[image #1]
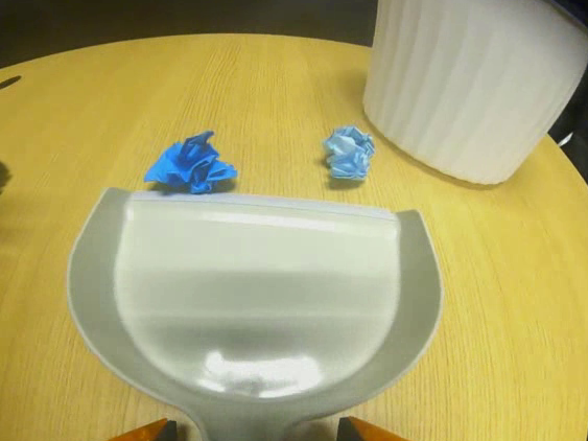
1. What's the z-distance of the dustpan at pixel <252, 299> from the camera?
183 mm
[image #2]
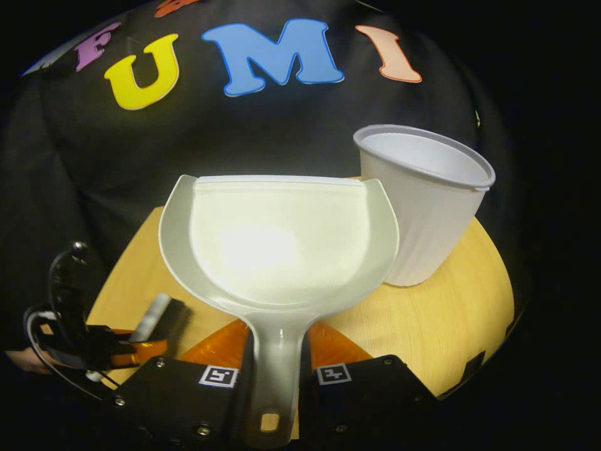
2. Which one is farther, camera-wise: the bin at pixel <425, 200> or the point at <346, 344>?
The bin at pixel <425, 200>
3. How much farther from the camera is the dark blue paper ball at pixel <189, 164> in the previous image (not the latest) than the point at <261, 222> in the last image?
44 mm
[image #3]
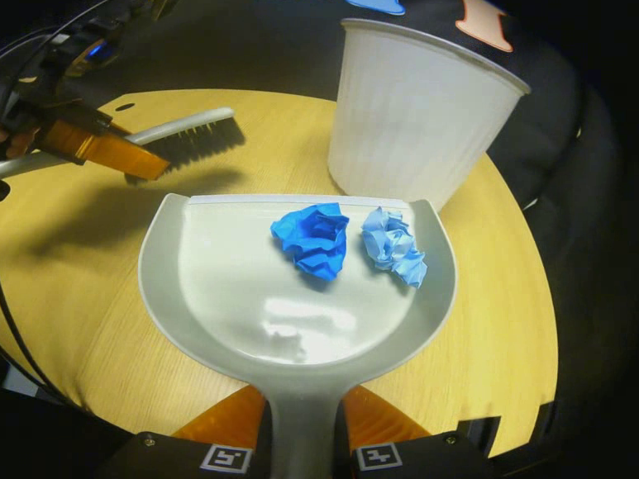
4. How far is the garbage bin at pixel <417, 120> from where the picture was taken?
157 mm
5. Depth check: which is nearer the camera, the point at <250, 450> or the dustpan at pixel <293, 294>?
The point at <250, 450>
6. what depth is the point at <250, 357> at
134 mm
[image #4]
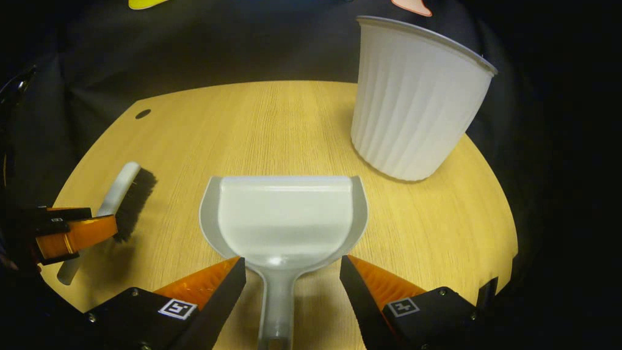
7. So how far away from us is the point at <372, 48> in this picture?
170 mm
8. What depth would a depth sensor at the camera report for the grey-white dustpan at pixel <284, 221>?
234 mm
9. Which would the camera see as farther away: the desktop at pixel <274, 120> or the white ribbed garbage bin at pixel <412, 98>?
The desktop
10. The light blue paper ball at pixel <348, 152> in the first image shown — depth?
257 mm
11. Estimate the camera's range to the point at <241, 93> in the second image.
405 mm
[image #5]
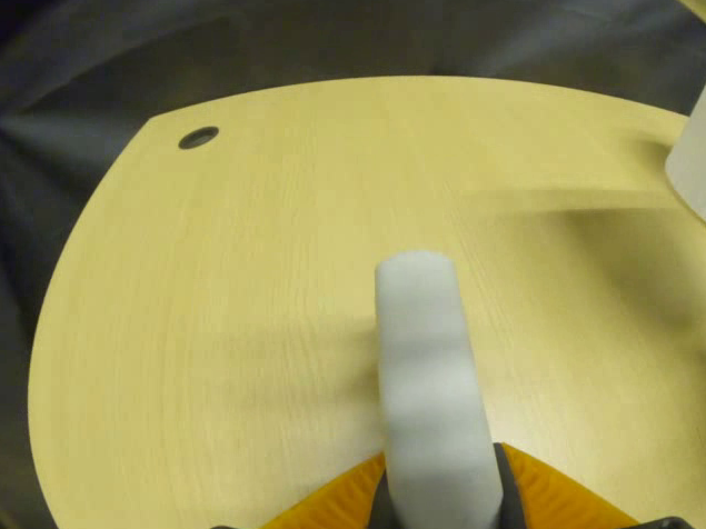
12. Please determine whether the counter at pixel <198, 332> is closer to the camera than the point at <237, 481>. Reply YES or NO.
NO
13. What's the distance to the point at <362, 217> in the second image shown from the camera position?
190 mm
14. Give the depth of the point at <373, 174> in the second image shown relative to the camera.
220 mm
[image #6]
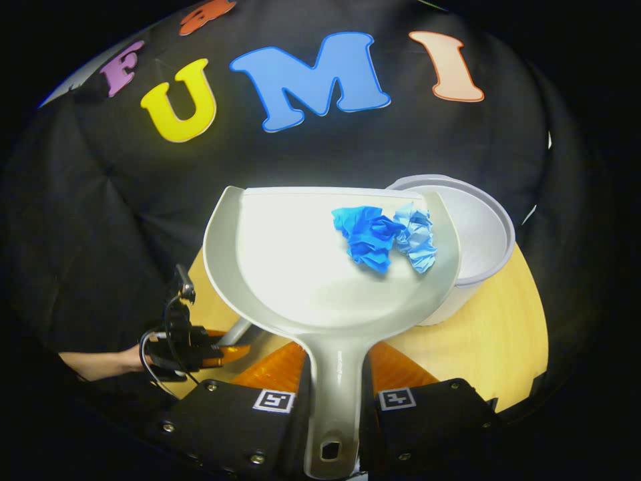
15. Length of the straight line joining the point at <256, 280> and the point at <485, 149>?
670 mm
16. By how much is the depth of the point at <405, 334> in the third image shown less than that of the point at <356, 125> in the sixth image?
305 mm
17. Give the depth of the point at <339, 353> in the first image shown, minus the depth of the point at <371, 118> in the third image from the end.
-75 mm
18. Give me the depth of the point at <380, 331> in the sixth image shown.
121 mm
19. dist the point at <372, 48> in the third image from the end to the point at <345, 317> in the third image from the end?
346 mm
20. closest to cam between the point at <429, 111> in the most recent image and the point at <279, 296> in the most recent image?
The point at <279, 296> in the most recent image
